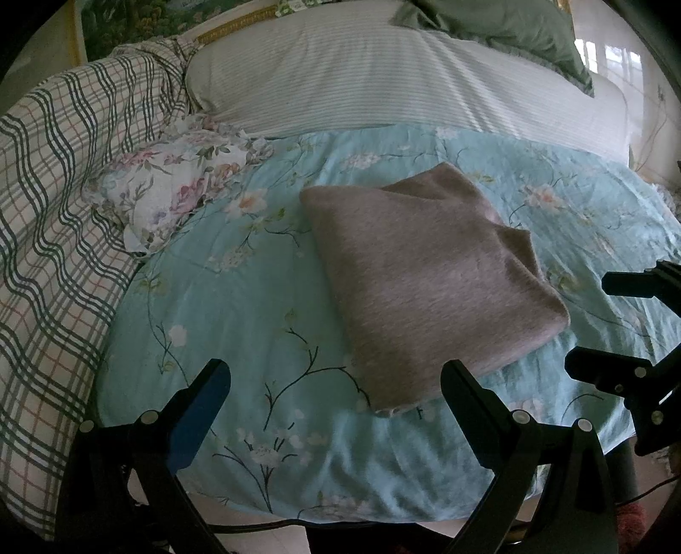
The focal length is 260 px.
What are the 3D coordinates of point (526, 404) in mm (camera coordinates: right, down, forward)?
(170, 105, 169)

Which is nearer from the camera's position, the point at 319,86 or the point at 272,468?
the point at 272,468

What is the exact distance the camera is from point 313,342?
0.826 ft

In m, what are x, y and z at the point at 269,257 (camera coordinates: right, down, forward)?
(-0.089, -0.039, 0.350)

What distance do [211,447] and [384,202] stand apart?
1.101 feet

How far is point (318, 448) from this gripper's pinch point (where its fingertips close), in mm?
111

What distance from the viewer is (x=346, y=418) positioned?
196 mm

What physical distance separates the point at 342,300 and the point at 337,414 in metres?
0.10

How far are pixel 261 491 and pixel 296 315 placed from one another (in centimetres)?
18.3

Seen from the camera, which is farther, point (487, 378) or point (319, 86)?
point (319, 86)

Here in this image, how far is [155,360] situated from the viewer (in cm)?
25.2

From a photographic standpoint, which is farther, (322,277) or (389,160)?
(389,160)

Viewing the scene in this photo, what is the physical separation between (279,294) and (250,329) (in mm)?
55

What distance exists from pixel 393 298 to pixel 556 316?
17.3cm

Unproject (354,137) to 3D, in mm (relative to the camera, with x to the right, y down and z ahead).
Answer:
(47, -350, 552)

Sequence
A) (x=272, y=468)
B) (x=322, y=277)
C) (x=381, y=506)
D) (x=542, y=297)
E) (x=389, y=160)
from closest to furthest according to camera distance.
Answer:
(x=381, y=506), (x=272, y=468), (x=542, y=297), (x=322, y=277), (x=389, y=160)

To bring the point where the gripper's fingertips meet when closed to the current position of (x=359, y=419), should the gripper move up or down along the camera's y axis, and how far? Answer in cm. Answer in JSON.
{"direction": "down", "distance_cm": 7.3}

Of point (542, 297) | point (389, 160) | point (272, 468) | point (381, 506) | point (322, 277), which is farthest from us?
point (389, 160)

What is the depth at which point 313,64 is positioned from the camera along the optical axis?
0.46 m

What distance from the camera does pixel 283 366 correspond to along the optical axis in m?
0.24

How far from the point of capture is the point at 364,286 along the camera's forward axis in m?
0.24

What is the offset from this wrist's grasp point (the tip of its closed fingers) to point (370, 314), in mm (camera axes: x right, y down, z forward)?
(31, -10, 91)

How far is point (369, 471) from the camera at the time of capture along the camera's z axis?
170 mm

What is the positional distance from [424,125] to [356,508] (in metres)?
0.72

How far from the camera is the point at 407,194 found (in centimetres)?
32.9

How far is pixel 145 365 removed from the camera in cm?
24.7

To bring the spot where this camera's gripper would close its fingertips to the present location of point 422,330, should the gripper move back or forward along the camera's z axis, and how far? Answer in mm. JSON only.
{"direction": "forward", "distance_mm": 77}
